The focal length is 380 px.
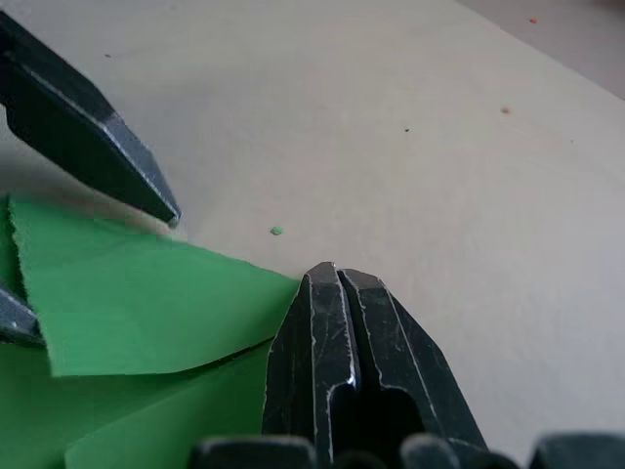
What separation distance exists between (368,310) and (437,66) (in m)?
0.151

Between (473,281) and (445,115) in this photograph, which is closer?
(473,281)

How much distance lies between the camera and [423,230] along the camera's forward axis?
0.412 ft

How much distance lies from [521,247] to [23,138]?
15.6 cm

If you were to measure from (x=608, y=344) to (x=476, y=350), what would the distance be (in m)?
0.040

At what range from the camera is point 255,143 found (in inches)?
5.57

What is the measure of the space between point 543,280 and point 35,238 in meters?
0.152

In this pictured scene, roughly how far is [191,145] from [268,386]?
0.332ft

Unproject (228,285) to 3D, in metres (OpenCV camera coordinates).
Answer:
(-0.024, 0.014, 0.104)

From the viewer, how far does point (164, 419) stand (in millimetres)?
80

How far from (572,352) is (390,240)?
5.9 centimetres

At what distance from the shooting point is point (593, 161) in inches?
6.08

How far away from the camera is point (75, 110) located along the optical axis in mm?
98

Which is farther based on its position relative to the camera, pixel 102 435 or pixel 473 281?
pixel 473 281

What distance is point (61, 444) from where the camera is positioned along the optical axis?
2.99 inches

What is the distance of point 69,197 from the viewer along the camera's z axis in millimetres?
119

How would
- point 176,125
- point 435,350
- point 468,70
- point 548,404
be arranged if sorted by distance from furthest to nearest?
point 468,70
point 176,125
point 548,404
point 435,350

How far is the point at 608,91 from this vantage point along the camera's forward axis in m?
0.186

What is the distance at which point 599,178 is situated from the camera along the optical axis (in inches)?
5.86

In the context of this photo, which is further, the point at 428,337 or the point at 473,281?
the point at 473,281

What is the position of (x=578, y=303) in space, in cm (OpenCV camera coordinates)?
(8.0, 2.1, 11.5)

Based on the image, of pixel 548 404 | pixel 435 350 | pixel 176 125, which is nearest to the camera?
pixel 435 350

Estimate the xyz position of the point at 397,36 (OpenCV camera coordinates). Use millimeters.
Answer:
(42, -99, 192)
